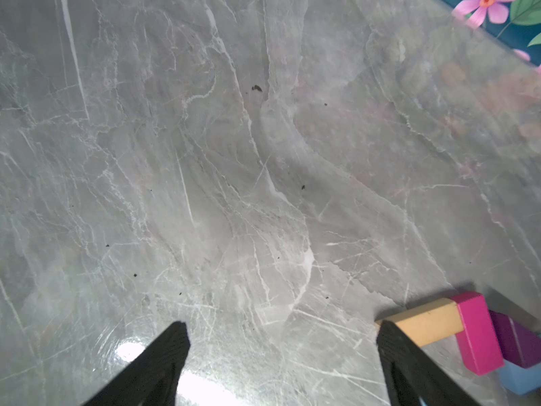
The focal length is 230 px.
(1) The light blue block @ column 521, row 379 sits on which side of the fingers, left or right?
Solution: right
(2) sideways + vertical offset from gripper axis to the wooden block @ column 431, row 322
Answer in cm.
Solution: 12.9cm to the right, 9.3cm down
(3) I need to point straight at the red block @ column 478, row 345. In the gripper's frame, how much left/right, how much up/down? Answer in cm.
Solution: 17.3cm to the right, 11.2cm down
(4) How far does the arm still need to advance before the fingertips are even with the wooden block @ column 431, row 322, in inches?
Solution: 2.9in
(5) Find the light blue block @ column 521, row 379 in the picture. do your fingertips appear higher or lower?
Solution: higher
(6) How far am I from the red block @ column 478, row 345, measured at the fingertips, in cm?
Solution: 21.6cm
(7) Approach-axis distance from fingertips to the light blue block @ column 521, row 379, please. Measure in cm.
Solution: 5.4cm
